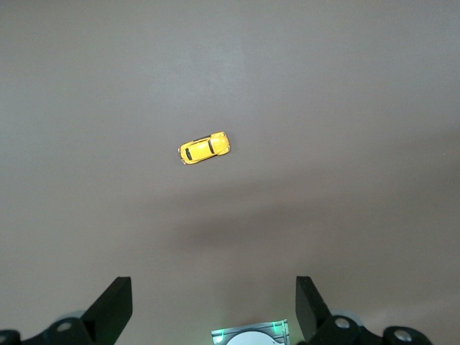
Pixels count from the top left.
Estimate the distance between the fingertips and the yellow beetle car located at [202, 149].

17.2in

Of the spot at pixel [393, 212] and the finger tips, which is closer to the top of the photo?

the spot at pixel [393, 212]

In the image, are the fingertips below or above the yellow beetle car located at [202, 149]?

below

